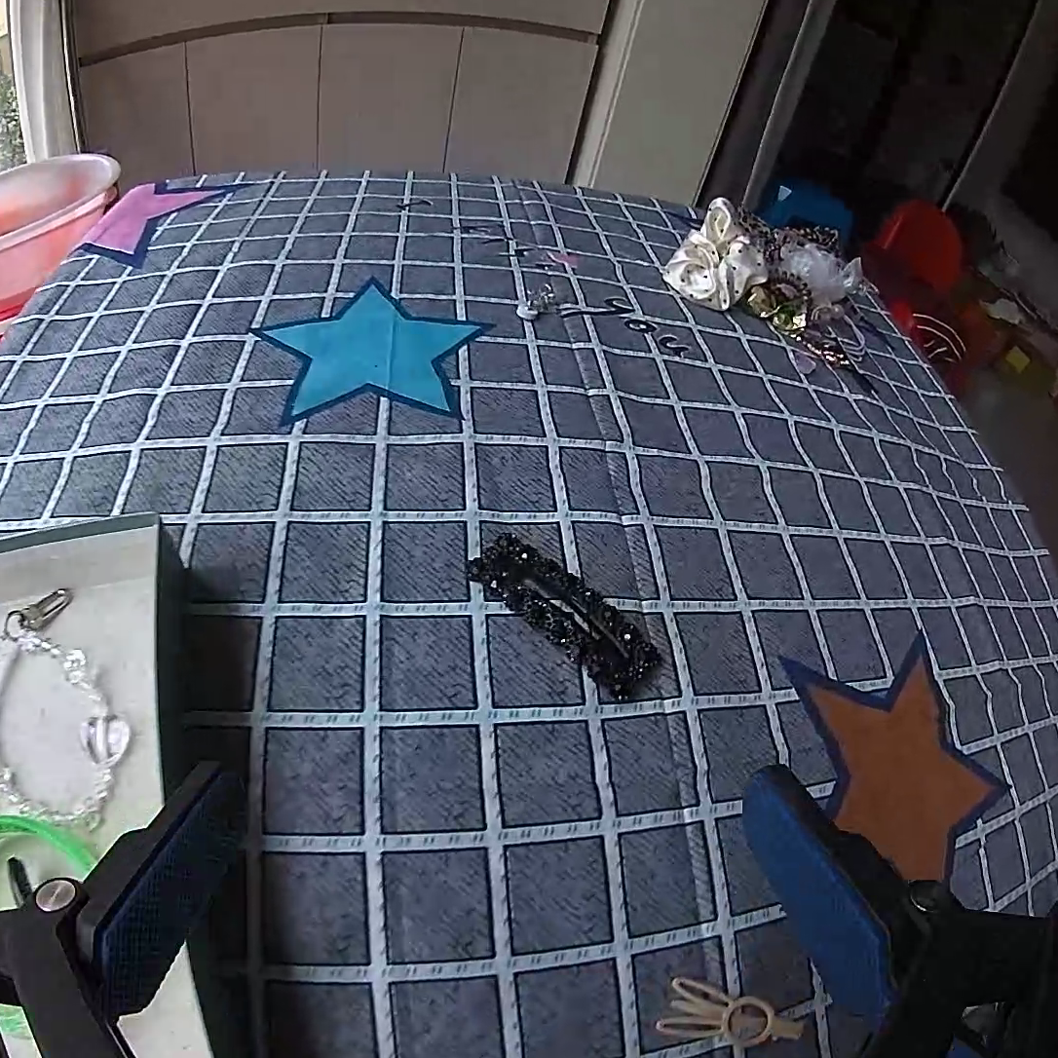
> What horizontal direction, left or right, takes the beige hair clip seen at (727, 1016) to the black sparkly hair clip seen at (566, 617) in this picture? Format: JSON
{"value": "left"}
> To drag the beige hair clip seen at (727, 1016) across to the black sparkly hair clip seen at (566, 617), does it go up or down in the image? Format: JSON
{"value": "up"}
